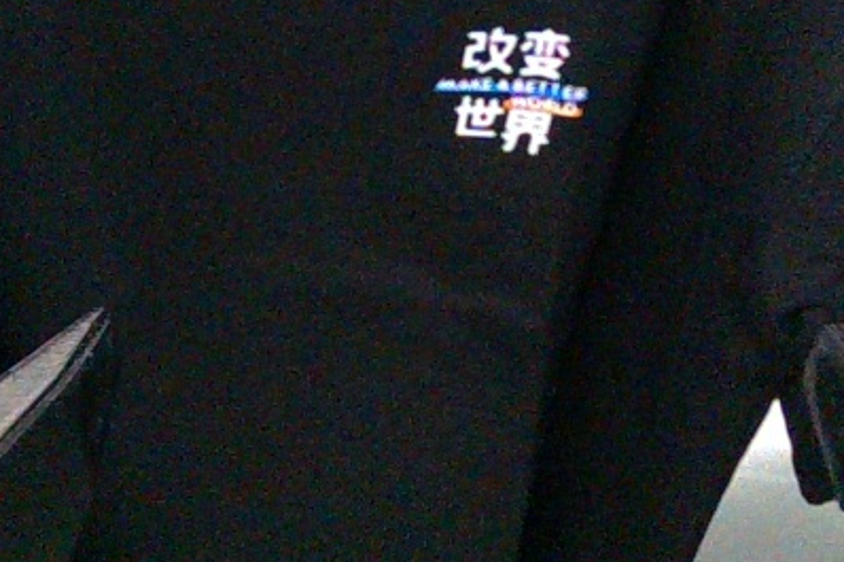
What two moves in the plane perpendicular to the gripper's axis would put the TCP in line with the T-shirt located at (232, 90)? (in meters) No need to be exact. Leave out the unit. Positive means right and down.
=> (-0.06, 0.05)
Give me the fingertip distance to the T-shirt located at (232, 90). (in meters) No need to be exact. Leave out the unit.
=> 0.20
